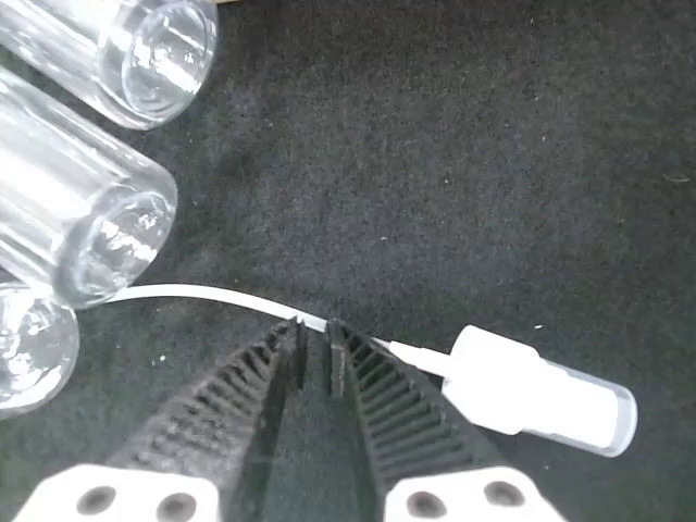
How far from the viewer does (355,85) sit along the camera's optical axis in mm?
143

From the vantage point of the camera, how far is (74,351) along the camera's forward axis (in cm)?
14.5

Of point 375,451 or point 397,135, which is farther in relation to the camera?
point 397,135

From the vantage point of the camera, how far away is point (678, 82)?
134 millimetres

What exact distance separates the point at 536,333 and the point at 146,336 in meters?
0.109

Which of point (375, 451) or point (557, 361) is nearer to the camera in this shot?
point (375, 451)

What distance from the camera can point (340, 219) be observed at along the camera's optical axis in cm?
14.0

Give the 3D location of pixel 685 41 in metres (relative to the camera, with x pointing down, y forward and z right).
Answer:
(-0.059, 0.134, 0.094)

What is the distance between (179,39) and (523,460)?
142 millimetres

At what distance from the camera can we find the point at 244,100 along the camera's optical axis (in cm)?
14.5

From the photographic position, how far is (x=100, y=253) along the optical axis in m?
0.116

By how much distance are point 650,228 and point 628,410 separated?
48 mm

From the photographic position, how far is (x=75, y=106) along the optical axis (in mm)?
149

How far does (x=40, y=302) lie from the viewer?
0.143 meters

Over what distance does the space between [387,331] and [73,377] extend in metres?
0.093

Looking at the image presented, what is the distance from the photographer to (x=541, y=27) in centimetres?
13.8

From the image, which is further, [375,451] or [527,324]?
[527,324]

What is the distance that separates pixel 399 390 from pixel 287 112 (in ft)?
0.283

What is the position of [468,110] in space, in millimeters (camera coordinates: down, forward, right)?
(-41, 139, 35)

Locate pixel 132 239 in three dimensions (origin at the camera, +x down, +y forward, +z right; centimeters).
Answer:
(-0.4, 12.3, -5.2)

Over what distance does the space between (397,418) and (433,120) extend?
8.4 centimetres
